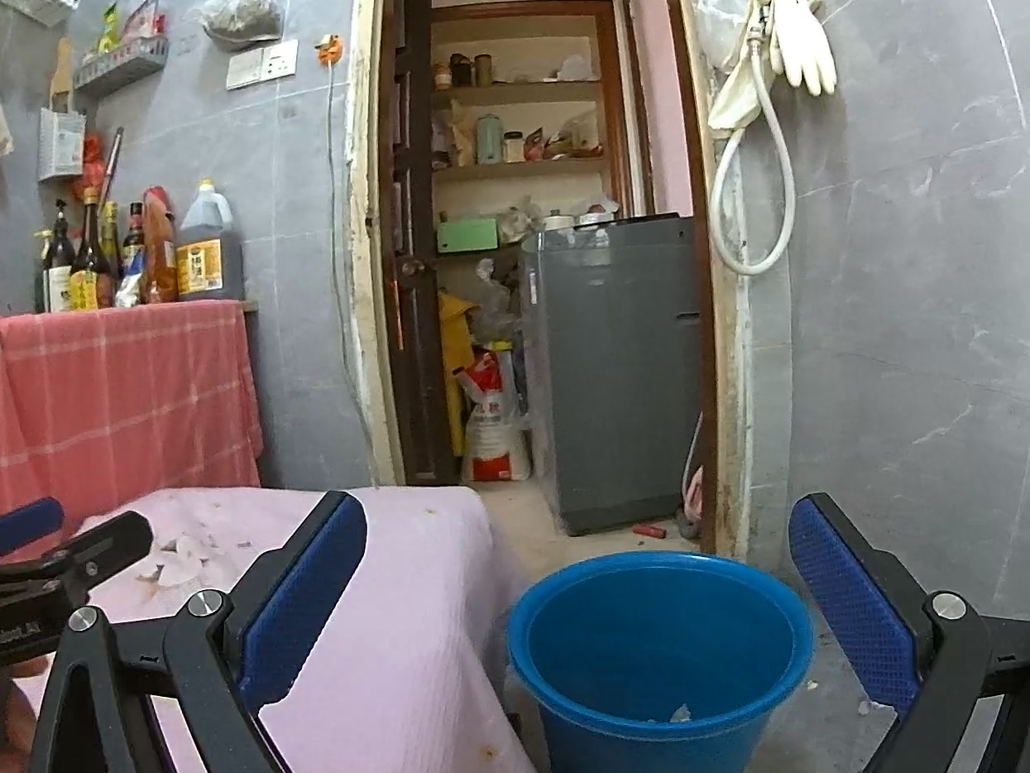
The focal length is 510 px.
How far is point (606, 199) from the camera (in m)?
2.20
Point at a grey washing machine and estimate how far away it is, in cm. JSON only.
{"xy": [618, 376], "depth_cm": 134.2}
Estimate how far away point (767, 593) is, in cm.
43.5
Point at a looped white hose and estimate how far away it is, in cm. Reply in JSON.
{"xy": [750, 210], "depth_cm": 94.5}
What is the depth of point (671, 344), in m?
1.36
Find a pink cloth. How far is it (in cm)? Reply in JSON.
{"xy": [378, 665], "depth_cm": 24.3}
